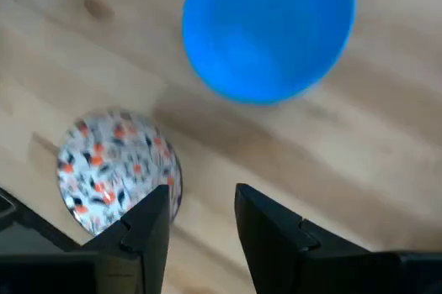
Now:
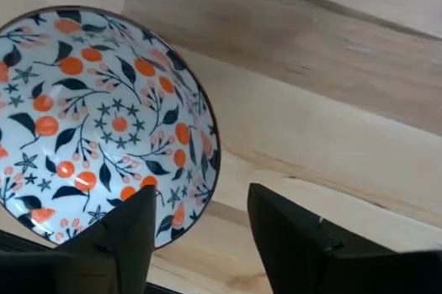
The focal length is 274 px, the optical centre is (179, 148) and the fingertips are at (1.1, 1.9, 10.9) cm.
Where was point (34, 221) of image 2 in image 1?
[75, 212]
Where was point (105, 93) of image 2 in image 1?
[133, 150]
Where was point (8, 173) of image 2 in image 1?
[70, 182]
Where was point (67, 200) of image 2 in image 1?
[96, 206]
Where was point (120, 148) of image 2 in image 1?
[134, 182]
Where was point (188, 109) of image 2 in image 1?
[174, 169]
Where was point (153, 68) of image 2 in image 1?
[161, 143]
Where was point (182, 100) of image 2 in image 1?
[172, 163]
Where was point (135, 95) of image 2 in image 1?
[149, 154]
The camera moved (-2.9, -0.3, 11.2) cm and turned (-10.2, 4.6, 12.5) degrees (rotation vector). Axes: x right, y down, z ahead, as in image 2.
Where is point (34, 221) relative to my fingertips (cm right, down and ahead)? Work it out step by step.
Match in image 1: (75, 212)
Lens distortion: small
Corrected for the turn = (75, 212) rotated by (10.2, -4.6, -12.5) degrees = (64, 187)
Shift in y = 187 - 221 = -34 px
Pixels from centre = 187 - 148 = 39 px
Depth = (focal length × move down - pixels from centre × move ahead) / shift = (274 × (-0.3) - 39 × 11.2) / (-34) = (-82.2 - 436.8) / (-34) = -519 / (-34) = 15.3 cm
Right of the camera = (x - centre x) × depth / focal length = (34 - 179) × 15.3 / 274 = -8.1 cm
Down from the camera = (y - centre y) × depth / focal length = (221 - 148) × 15.3 / 274 = 4.1 cm
From the fingertips = (right, down, depth) - fingertips = (-8.1, 4.1, 15.3) - (1.1, 1.9, 10.9) = (-9.2, 2.2, 4.4) cm
Between the fingers? no
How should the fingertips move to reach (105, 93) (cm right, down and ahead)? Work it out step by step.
Match in image 1: (133, 150)
Lens distortion: small
Corrected for the turn = (133, 150) rotated by (10.2, -4.6, -12.5) degrees = (106, 113)
Shift in y = 113 - 93 = 20 px
Pixels from centre = 113 - 148 = -35 px
Depth = (focal length × move down - pixels from centre × move ahead) / shift = (274 × (-0.3) - (-35) × 11.2) / 20 = (-82.2 - (-392)) / 20 = 309.8 / 20 = 15.5 cm
Right of the camera = (x - centre x) × depth / focal length = (105 - 179) × 15.5 / 274 = -4.2 cm
Down from the camera = (y - centre y) × depth / focal length = (93 - 148) × 15.5 / 274 = -3.1 cm
From the fingertips = (right, down, depth) - fingertips = (-4.2, -3.1, 15.5) - (1.1, 1.9, 10.9) = (-5.3, -5.0, 4.6) cm
Between the fingers? no
